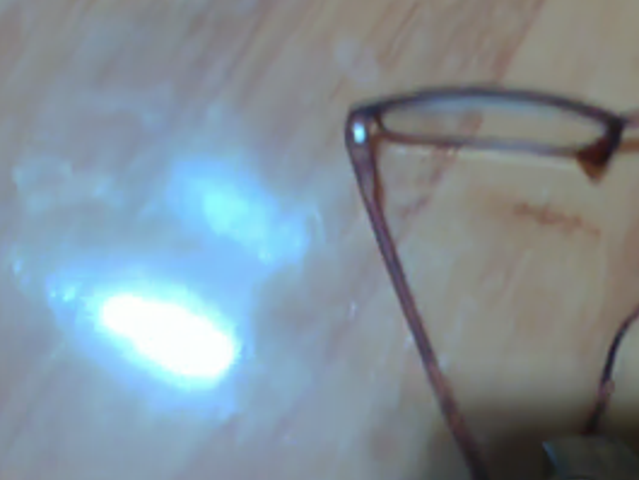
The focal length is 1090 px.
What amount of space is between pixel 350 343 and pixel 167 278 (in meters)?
0.043

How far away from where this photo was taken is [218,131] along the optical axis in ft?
0.812

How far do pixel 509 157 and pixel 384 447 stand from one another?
71 millimetres

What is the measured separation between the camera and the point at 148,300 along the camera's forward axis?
24.3cm

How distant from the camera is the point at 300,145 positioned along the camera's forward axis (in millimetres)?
247

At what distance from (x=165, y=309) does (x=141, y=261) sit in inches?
0.47

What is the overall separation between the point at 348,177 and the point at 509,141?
0.038 m

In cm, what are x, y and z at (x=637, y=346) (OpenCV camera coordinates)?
(7.2, 2.4, 24.3)

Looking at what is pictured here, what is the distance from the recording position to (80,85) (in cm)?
24.8

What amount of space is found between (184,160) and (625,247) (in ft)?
0.335

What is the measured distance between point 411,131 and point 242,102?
3.9 centimetres

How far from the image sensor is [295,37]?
0.819 ft

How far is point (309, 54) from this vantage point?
249 mm

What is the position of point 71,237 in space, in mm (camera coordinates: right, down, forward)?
(-54, -1, 245)

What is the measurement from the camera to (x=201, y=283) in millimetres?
244

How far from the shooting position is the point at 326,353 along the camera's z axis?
24.2 centimetres

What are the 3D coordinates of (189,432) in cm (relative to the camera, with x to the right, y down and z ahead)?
(-2.8, 4.2, 24.1)

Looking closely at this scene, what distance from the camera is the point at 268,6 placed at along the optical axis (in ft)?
0.822
